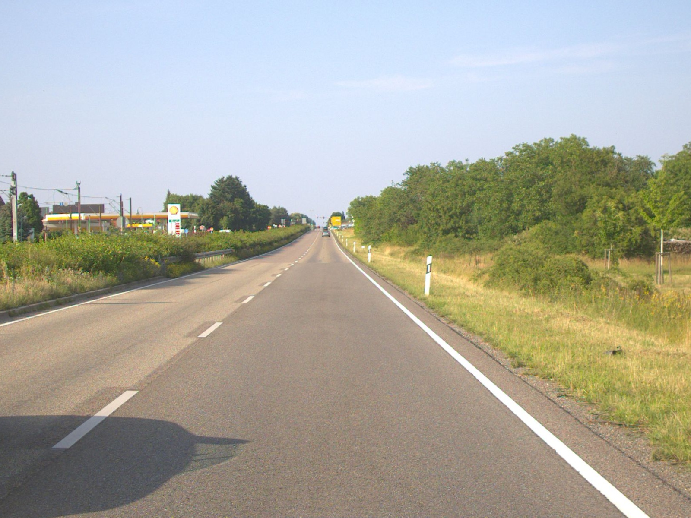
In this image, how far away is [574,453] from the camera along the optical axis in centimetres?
1076

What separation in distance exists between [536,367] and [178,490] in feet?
31.9

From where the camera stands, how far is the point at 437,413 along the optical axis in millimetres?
13033

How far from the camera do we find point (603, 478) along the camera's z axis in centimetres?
959

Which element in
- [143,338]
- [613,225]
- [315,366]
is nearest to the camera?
[315,366]

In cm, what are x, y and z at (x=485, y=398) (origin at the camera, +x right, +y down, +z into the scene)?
(135, 134, 1433)

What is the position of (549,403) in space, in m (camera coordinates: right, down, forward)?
(1.92, 1.36, 13.96)

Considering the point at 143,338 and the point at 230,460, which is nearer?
the point at 230,460

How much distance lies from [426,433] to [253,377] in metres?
4.83

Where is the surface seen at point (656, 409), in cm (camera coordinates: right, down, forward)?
(280, 135, 1338)

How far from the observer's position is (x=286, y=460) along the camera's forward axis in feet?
33.8

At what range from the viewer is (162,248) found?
54.8 meters

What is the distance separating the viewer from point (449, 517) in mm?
8211

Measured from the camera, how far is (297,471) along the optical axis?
973cm

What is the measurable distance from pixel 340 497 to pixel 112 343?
1295 centimetres

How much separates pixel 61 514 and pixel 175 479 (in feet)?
4.10

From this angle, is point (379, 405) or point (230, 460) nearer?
point (230, 460)

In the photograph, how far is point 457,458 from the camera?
34.1 ft

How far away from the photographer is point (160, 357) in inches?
737

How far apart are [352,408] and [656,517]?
209 inches

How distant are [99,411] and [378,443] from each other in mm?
3099

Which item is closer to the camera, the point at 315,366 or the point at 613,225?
the point at 315,366

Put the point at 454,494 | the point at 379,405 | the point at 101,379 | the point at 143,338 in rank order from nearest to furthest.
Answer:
the point at 454,494 → the point at 379,405 → the point at 101,379 → the point at 143,338
